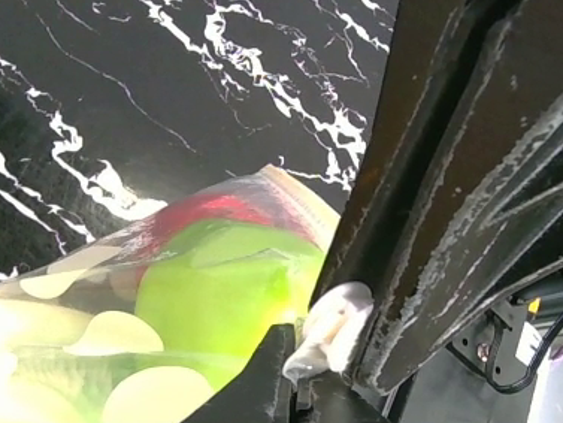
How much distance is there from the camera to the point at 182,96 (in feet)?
1.236

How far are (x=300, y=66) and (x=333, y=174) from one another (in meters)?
0.083

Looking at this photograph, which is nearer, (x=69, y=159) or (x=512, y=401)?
(x=69, y=159)

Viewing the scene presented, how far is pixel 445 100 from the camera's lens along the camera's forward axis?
0.283 feet

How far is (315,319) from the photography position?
0.104 metres

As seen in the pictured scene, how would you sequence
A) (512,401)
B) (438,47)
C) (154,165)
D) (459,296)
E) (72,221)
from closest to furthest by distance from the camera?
(438,47)
(459,296)
(72,221)
(154,165)
(512,401)

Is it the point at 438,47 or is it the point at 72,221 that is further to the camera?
the point at 72,221

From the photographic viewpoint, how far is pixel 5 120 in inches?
12.40

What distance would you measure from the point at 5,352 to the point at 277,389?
0.109m

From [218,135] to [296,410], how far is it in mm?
304

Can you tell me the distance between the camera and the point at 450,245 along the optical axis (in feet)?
0.289

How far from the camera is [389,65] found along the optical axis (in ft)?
0.299

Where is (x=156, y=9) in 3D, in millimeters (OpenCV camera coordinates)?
(-79, -127, 386)

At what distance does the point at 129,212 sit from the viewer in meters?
0.334

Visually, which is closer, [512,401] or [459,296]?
[459,296]

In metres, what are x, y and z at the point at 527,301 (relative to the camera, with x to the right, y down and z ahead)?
(0.201, 0.073, 0.460)

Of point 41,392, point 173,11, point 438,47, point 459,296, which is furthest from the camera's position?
point 173,11

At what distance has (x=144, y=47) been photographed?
37.3 cm

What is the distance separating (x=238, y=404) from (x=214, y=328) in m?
0.071

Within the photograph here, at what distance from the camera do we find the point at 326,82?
446 mm

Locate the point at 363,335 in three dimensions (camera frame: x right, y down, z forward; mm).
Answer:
(14, 22, 101)

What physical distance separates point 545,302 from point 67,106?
397 mm

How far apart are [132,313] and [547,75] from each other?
13.7 cm
